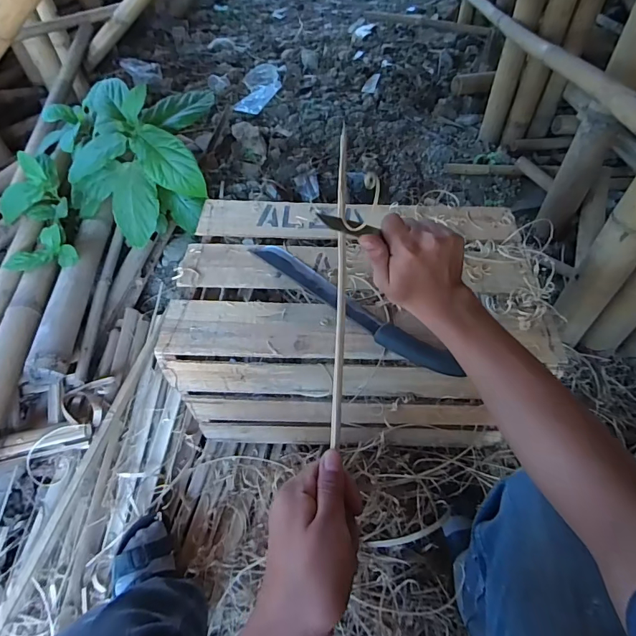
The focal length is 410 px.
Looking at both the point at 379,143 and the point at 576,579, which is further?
the point at 379,143

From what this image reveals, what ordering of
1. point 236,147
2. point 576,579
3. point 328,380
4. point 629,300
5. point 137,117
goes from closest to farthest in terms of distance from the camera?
1. point 576,579
2. point 328,380
3. point 629,300
4. point 137,117
5. point 236,147

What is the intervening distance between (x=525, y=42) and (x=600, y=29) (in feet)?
4.409

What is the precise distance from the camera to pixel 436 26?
2031mm

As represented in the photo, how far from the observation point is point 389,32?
2.066 meters

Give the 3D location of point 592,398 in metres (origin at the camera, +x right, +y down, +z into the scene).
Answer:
(0.553, 0.157, 0.838)

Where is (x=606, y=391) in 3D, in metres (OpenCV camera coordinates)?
(0.602, 0.148, 0.867)

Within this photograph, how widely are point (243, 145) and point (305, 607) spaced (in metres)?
1.493

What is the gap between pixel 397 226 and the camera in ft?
1.293

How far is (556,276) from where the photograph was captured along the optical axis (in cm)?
114.4

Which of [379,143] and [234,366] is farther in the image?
[379,143]

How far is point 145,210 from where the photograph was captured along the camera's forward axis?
1.013m

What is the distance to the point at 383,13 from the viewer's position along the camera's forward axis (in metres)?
2.178

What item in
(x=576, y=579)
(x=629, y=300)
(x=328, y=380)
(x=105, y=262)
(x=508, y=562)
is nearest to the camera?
(x=576, y=579)

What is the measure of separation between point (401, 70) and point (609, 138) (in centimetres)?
107.1

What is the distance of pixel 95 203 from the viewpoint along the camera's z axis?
111.9 cm

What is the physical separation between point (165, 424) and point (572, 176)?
1203 mm

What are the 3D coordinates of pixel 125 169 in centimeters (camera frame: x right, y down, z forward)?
(-48.5, -37.9, 100.9)

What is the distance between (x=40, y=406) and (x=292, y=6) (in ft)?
8.320

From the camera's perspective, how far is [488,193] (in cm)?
133.1

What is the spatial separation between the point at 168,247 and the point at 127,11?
940mm

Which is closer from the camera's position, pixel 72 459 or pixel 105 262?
pixel 72 459

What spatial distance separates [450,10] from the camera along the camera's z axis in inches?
81.31
